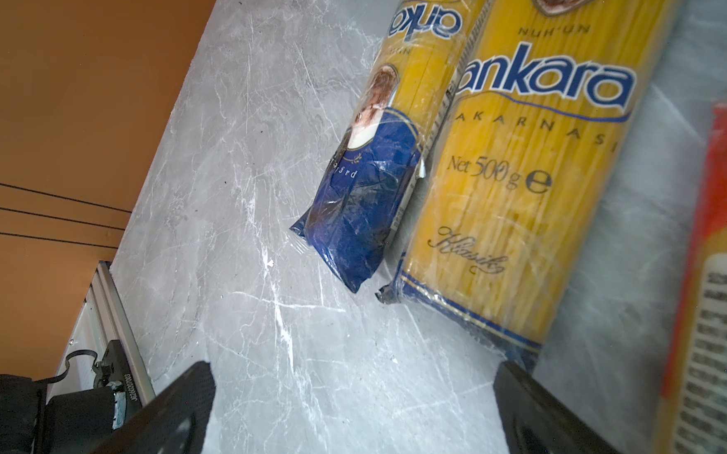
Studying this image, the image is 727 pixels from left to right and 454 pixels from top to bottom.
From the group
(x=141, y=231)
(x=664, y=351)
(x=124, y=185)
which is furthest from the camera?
(x=124, y=185)

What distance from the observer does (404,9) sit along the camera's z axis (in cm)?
17.6

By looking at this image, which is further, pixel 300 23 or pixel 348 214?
pixel 300 23

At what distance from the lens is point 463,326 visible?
121mm

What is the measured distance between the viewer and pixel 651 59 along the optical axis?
0.12m

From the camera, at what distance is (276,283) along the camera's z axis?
0.24 m

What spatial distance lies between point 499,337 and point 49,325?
76.6 cm

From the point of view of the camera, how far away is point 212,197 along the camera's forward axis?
33.2cm

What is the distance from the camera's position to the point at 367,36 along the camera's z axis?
23.6cm

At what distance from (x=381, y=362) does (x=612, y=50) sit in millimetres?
182

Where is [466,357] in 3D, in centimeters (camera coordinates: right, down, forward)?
(5.3, 6.3, 14.8)

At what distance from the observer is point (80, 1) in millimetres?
388

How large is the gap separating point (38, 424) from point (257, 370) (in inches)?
9.84

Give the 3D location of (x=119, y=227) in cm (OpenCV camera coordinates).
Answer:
(-47.1, 0.0, 52.6)

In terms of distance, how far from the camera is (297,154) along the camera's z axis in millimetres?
259

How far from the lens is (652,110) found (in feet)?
0.41

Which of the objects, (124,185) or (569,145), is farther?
(124,185)

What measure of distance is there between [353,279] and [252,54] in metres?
0.34

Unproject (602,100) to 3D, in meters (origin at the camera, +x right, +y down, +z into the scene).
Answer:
(0.097, -0.049, 0.113)

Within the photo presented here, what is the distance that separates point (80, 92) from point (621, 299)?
67.2 centimetres

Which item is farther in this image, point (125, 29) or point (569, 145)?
point (125, 29)

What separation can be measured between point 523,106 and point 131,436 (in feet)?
0.56

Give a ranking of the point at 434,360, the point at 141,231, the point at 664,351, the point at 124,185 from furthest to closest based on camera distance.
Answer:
1. the point at 124,185
2. the point at 141,231
3. the point at 434,360
4. the point at 664,351
